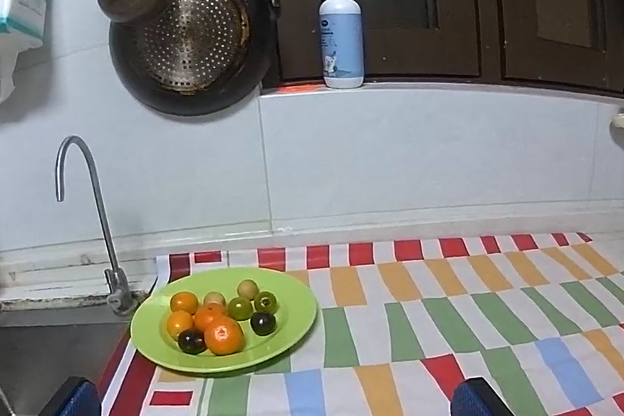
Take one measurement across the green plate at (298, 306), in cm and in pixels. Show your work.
True size ≈ 21.9 cm
Edges: (131, 333), (317, 307)
Size in the image = √((317 - 131)² + (333 - 307)²) = 188 px
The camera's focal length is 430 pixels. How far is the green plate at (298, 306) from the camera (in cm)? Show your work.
Depth = focal length × true size / size in the image = 430 × 21.9 / 188 = 50.1 cm
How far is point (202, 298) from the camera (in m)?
0.549
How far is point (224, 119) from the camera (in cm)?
57.3
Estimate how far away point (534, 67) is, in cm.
59.1
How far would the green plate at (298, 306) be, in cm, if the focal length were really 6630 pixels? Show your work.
Depth = focal length × true size / size in the image = 6630 × 21.9 / 188 = 772.3 cm
